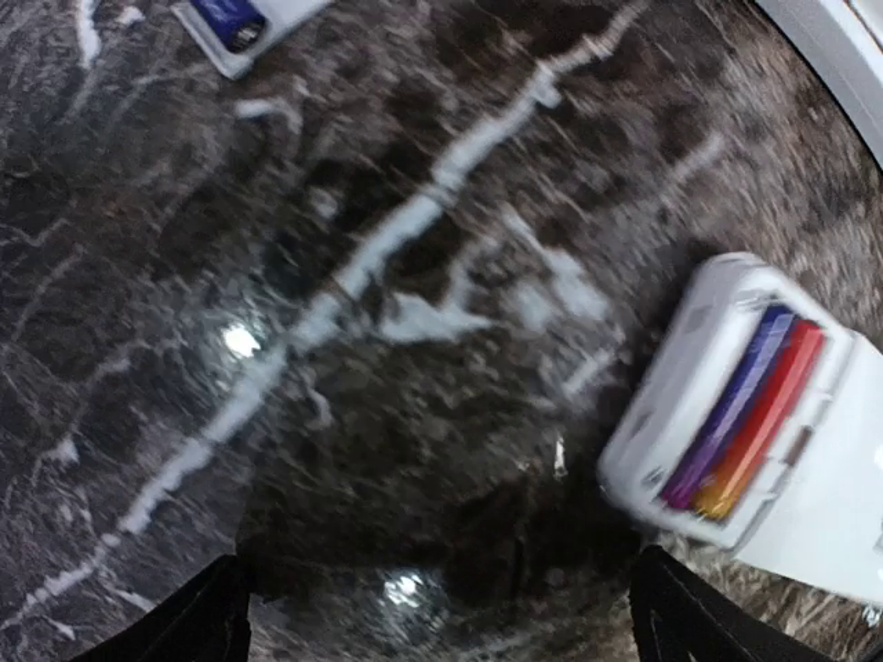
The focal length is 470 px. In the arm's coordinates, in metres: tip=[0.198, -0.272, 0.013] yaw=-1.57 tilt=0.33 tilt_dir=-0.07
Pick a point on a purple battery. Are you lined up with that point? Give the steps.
Purple battery: at (767, 344)
Spot straight below the gripper: (440, 577)
Offset right in the image ≈ 0.061 m
Offset up in the image ≈ 0.052 m
Image right, in the arm's axes = (cos(yaw), sin(yaw)) = (cos(-1.57), sin(-1.57)) = (0.001, -1.000)
Image up, in the arm's axes = (-sin(yaw), cos(yaw)) = (1.000, 0.001)
Move = offset right · image right + offset up · image up = 0.061 · (0.001, -1.000) + 0.052 · (1.000, 0.001) = (0.052, -0.061) m
Target = tip + move = (0.198, -0.272) + (0.052, -0.061) = (0.250, -0.333) m
Length of the move = √(0.052² + (-0.061)²) = 0.080 m
Lined up (within 0.02 m)? 0.080 ≥ 0.02, so no
